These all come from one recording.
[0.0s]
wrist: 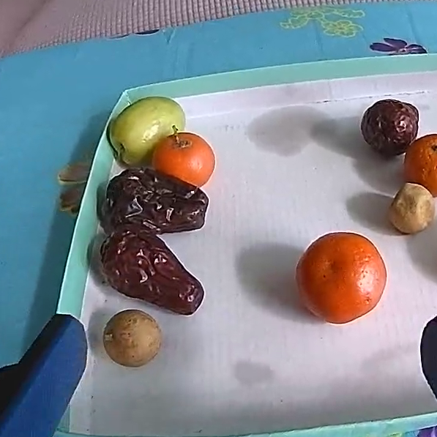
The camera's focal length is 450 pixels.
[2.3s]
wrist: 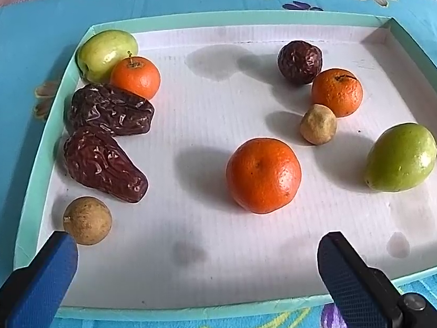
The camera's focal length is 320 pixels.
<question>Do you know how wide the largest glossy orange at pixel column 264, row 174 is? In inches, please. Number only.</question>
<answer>1.5</answer>
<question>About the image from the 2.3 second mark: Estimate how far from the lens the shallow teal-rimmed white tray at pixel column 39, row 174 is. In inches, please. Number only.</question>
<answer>6.6</answer>
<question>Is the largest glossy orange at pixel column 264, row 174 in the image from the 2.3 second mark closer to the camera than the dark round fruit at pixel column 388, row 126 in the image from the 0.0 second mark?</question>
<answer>yes</answer>
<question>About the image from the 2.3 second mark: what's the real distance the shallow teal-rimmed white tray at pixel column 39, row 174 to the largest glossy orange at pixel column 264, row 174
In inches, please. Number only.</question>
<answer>4.8</answer>
